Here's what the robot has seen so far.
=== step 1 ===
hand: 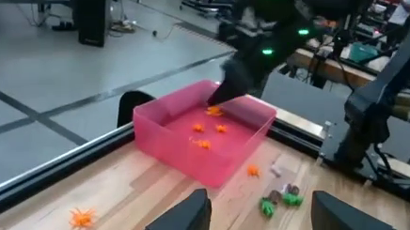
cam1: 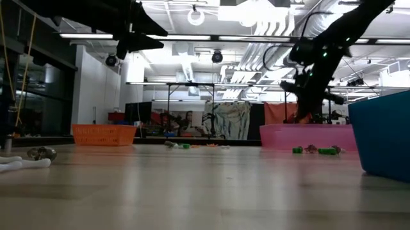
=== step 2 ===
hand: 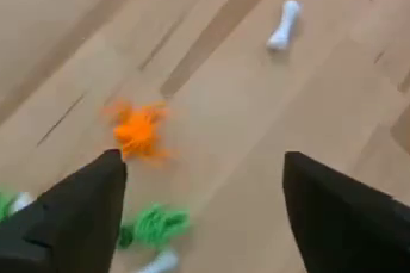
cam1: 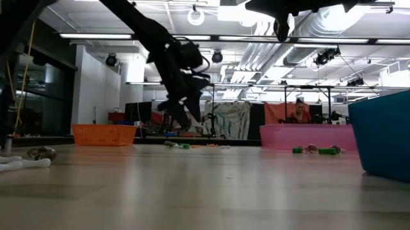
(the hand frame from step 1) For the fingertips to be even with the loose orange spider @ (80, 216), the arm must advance 9 inches.
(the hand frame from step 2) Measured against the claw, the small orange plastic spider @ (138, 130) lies left.
